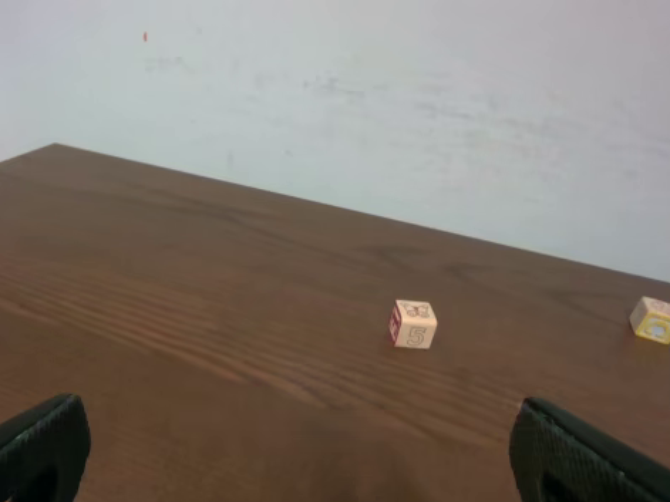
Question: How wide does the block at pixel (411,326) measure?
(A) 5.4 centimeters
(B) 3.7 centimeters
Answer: B

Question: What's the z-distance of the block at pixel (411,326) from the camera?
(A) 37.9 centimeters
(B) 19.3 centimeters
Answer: A

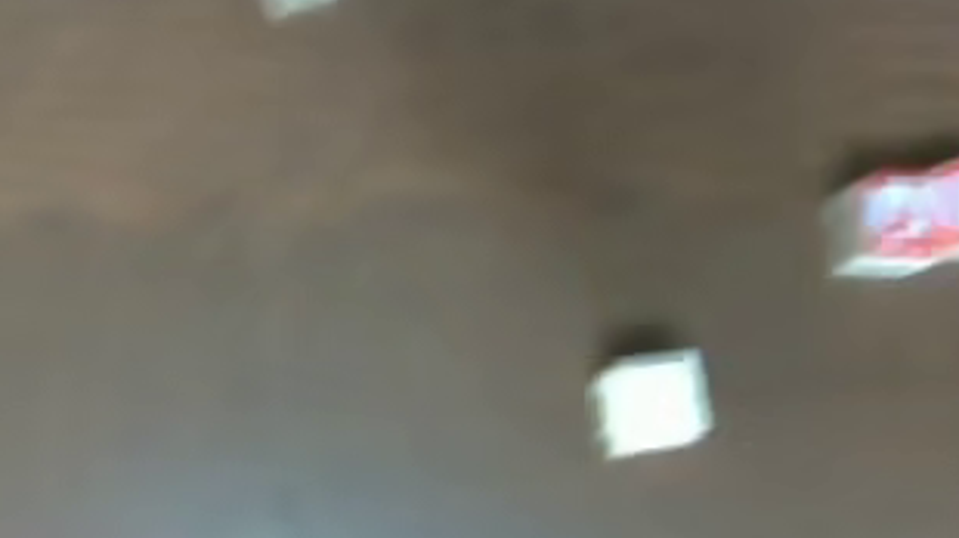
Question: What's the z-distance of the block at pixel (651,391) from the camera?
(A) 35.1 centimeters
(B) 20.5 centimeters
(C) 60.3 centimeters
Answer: A

